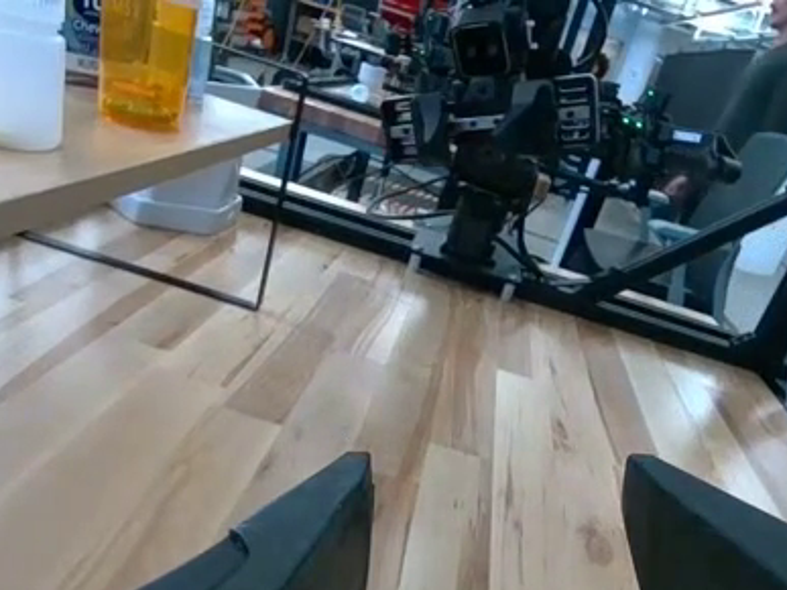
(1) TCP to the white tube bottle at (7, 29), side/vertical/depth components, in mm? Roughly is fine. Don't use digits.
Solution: left one hundred fifty-nine millimetres, up eighty-nine millimetres, forward one hundred forty-six millimetres
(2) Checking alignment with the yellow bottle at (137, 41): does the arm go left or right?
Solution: left
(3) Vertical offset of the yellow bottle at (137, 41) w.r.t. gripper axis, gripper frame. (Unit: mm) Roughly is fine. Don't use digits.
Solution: up ninety-six millimetres
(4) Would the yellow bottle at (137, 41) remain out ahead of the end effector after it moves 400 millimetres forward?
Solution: nope
